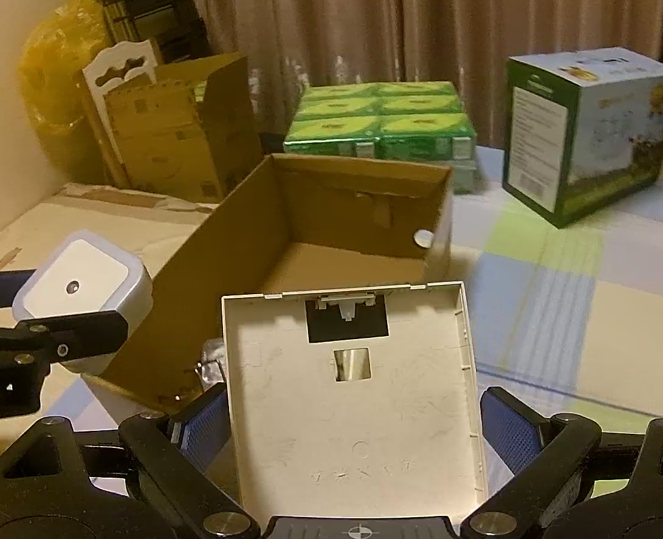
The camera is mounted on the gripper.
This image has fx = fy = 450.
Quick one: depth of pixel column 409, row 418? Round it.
approximately 0.14 m
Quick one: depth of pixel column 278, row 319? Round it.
approximately 0.14 m
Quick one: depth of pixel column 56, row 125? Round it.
approximately 1.33 m
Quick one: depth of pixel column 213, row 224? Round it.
approximately 0.43 m
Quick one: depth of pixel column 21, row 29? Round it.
approximately 1.17 m
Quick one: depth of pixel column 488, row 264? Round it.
approximately 0.52 m
